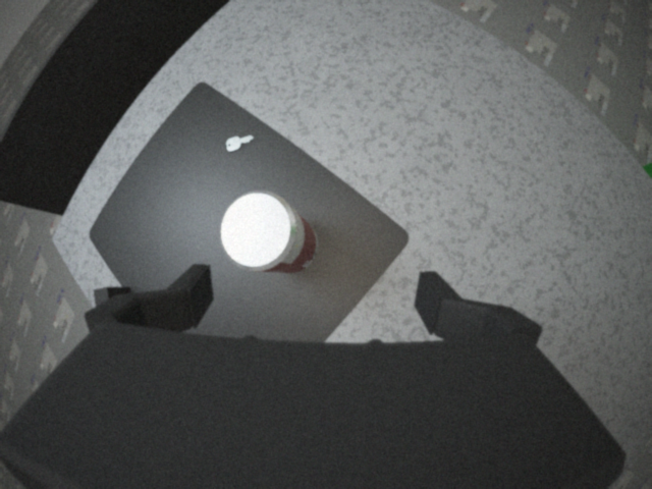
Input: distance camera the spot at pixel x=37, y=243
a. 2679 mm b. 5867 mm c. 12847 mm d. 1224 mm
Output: d. 1224 mm
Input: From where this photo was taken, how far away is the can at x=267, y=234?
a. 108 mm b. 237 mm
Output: b. 237 mm
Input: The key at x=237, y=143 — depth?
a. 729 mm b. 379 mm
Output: b. 379 mm
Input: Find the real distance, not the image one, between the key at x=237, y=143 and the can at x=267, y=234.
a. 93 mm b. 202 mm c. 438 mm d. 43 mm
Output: b. 202 mm
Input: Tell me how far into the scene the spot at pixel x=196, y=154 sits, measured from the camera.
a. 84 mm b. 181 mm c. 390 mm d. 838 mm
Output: c. 390 mm
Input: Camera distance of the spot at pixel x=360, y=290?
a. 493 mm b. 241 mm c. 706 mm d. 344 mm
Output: d. 344 mm
